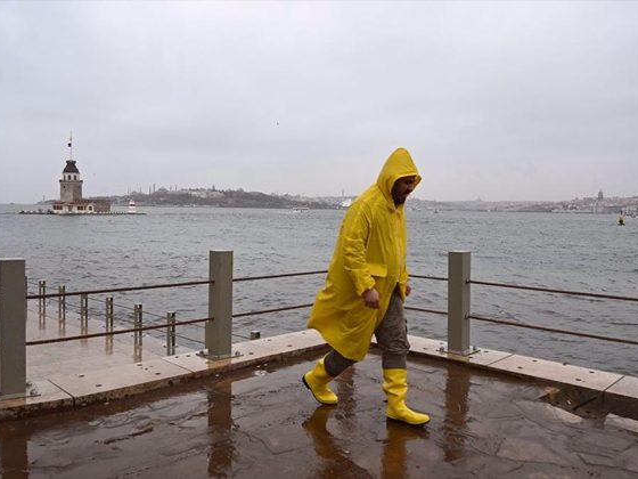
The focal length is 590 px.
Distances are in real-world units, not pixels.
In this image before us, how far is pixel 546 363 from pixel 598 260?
157 ft

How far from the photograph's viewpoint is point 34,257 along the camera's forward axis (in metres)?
48.6

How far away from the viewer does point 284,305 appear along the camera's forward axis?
23.8 metres

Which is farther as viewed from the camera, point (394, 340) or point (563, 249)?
point (563, 249)

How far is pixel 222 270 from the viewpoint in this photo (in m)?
5.92

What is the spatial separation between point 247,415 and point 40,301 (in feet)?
37.7

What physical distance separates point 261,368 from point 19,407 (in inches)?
87.9

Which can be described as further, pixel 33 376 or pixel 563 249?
pixel 563 249

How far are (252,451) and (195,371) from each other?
178cm

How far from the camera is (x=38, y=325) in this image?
43.5 ft

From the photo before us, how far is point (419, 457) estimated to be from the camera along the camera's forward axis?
3.85 metres

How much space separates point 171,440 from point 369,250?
191 cm

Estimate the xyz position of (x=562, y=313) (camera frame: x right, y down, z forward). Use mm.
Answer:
(9770, 2954, 23877)

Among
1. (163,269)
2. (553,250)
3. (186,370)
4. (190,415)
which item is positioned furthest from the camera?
(553,250)

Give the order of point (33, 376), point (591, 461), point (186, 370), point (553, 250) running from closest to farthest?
point (591, 461), point (186, 370), point (33, 376), point (553, 250)

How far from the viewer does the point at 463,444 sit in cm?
410

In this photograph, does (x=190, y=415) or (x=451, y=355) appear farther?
(x=451, y=355)

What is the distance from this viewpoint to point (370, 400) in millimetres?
5036

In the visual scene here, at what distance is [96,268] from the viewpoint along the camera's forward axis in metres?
39.9

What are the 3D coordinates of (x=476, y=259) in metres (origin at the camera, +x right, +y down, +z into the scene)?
(12.92, 1.64, 48.68)

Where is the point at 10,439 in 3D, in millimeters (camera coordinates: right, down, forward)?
(-2107, 1368, 4058)

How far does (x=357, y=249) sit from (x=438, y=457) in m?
1.47

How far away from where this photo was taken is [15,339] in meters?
4.70
